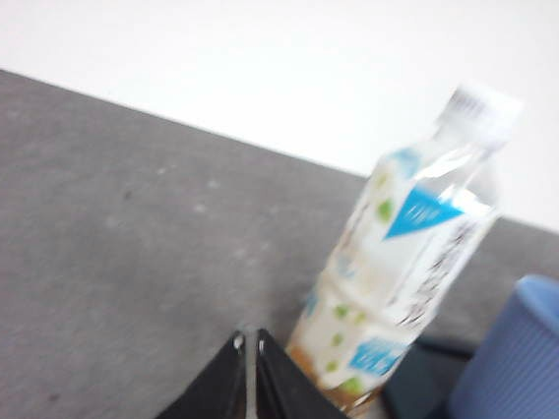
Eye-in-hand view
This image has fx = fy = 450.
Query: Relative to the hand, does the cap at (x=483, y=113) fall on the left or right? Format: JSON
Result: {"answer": "right"}
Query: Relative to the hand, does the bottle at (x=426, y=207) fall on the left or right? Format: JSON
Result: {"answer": "right"}
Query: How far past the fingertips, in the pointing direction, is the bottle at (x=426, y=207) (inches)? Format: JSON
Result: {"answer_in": 3.5}
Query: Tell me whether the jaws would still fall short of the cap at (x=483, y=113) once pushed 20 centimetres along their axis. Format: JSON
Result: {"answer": false}
